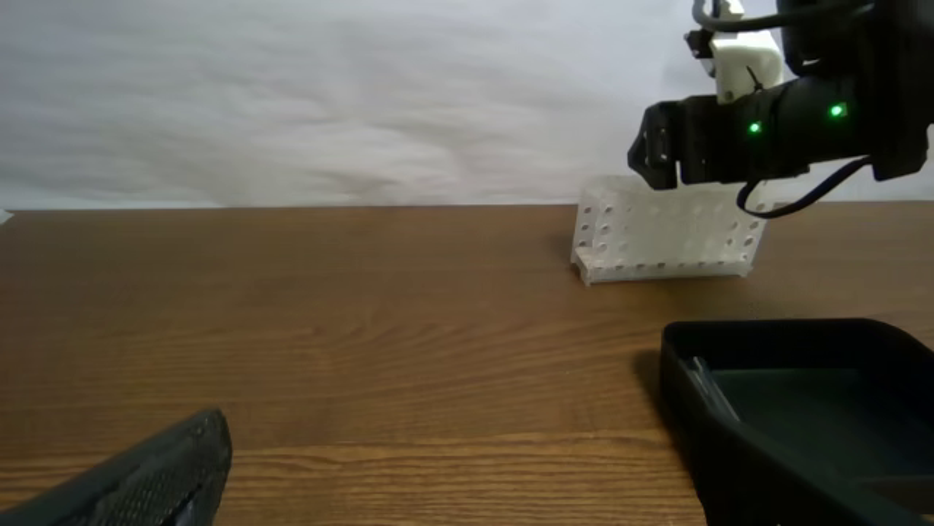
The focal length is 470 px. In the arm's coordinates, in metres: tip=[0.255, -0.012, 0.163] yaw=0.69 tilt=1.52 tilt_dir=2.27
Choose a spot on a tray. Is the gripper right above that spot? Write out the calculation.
Tray: pixel (803, 409)
Spot straight below the gripper: below the picture
Gap right in the picture ≈ 0.240 m
Gap up in the picture ≈ 0.179 m
Picture right, in the arm's axes = (cos(yaw), sin(yaw)) = (cos(0.69), sin(0.69)) = (0.771, 0.637)
Picture up, in the arm's axes = (-sin(yaw), cos(yaw)) = (-0.637, 0.771)
Move = gap right · picture right + gap up · picture up = 0.240 · (0.771, 0.637) + 0.179 · (-0.637, 0.771) = (0.071, 0.291) m
Goal = tip + move = (0.255, -0.012) + (0.071, 0.291) = (0.326, 0.279) m
Distance to move = √(0.071² + 0.291²) = 0.300 m
Lined up (within 0.02 m)? 0.300 ≥ 0.02, so no
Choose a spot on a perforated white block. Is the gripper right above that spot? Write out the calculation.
Perforated white block: pixel (664, 233)
Spot straight below the gripper: below the picture
Gap right in the picture ≈ 0.188 m
Gap up in the picture ≈ 0.349 m
Picture right, in the arm's axes = (cos(yaw), sin(yaw)) = (cos(0.69), sin(0.69)) = (0.771, 0.637)
Picture up, in the arm's axes = (-sin(yaw), cos(yaw)) = (-0.637, 0.771)
Move = gap right · picture right + gap up · picture up = 0.188 · (0.771, 0.637) + 0.349 · (-0.637, 0.771) = (-0.077, 0.389) m
Goal = tip + move = (0.255, -0.012) + (-0.077, 0.389) = (0.178, 0.377) m
Distance to move = √((-0.077)² + 0.389²) = 0.397 m
Lined up (within 0.02 m)? 0.397 ≥ 0.02, so no
